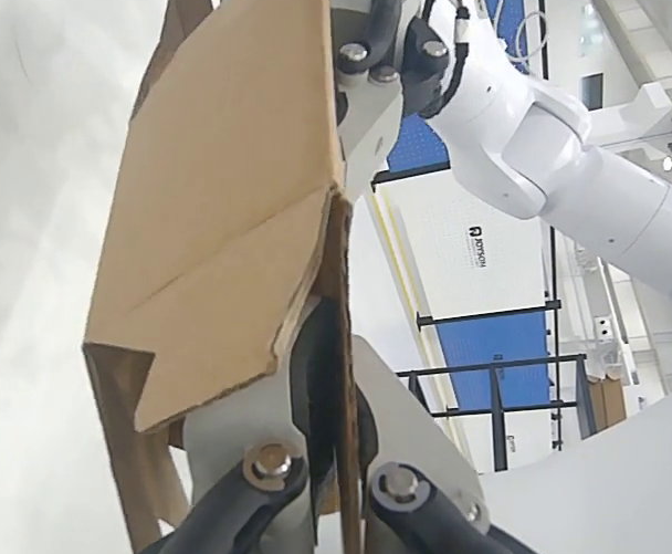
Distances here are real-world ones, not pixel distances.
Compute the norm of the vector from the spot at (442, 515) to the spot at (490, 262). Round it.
3.78 meters

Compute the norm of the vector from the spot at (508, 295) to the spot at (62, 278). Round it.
3.73 meters

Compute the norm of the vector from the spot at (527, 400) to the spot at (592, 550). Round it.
3.23 meters

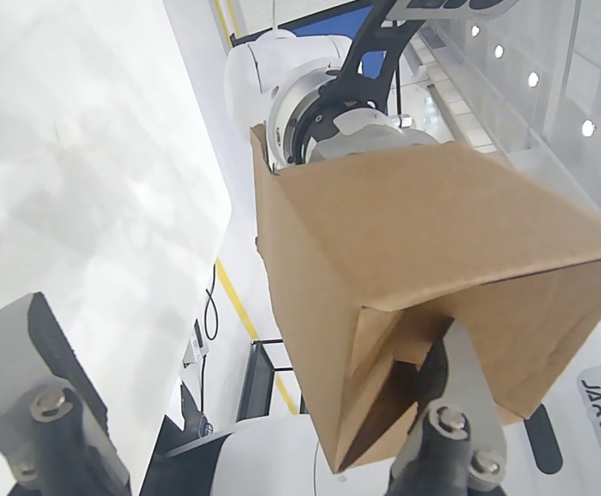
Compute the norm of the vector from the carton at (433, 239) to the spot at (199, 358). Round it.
1.64 meters

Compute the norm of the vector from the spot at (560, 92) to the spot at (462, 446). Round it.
6.09 meters

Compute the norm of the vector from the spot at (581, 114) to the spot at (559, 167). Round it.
0.64 meters

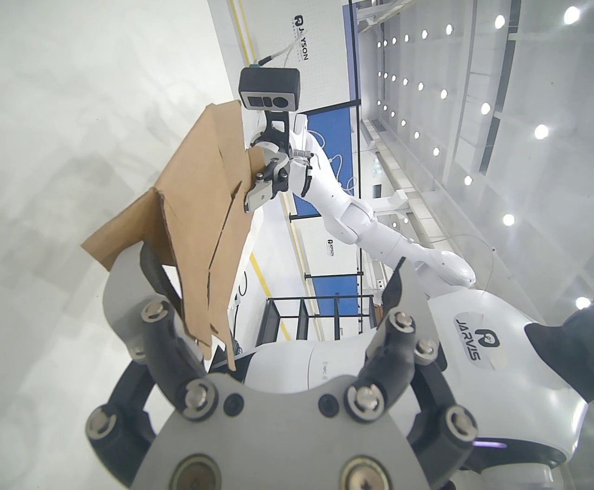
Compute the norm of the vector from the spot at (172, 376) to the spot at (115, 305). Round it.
0.04 meters

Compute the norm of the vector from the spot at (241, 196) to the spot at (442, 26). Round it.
6.68 meters

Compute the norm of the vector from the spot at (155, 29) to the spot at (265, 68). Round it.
0.23 meters

